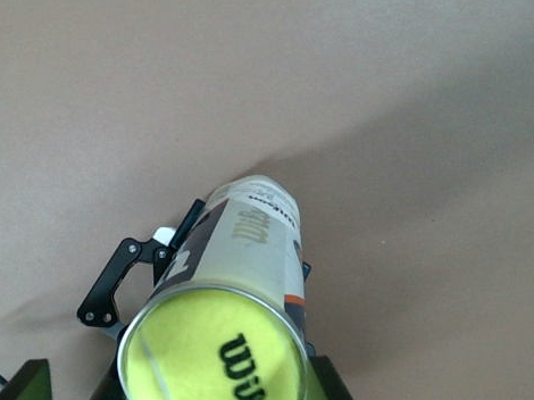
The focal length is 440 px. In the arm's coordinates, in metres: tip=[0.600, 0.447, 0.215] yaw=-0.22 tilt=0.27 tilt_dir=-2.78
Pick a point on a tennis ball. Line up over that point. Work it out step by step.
Tennis ball: pixel (211, 367)
Where the gripper would land: (179, 365)
Offset right in the image ≈ 0.013 m
Offset up in the image ≈ 0.003 m
Image right, in the arm's axes = (cos(yaw), sin(yaw)) = (cos(-0.22), sin(-0.22)) = (0.976, -0.218)
Image up, in the arm's axes = (-sin(yaw), cos(yaw)) = (0.218, 0.976)
Move = offset right × image right + offset up × image up = 0.013 × (0.976, -0.218) + 0.003 × (0.218, 0.976) = (0.013, 0.000) m
New position = tip + move = (0.600, 0.447) + (0.013, 0.000) = (0.613, 0.447) m
Distance to move = √(0.013² + 0.000²) = 0.013 m
Lined up to begin with (within 0.02 m)? 0.013 < 0.02, so yes
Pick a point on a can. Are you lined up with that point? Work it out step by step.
Can: pixel (242, 248)
Where the gripper would land: (179, 365)
Offset right in the image ≈ 0.018 m
Offset up in the image ≈ 0.032 m
Image right, in the arm's axes = (cos(yaw), sin(yaw)) = (cos(-0.22), sin(-0.22)) = (0.976, -0.218)
Image up, in the arm's axes = (-sin(yaw), cos(yaw)) = (0.218, 0.976)
Move = offset right × image right + offset up × image up = 0.018 × (0.976, -0.218) + 0.032 × (0.218, 0.976) = (0.025, 0.027) m
New position = tip + move = (0.600, 0.447) + (0.025, 0.027) = (0.625, 0.474) m
Distance to move = √(0.025² + 0.027²) = 0.037 m
Lined up (within 0.02 m)? 0.037 ≥ 0.02, so no
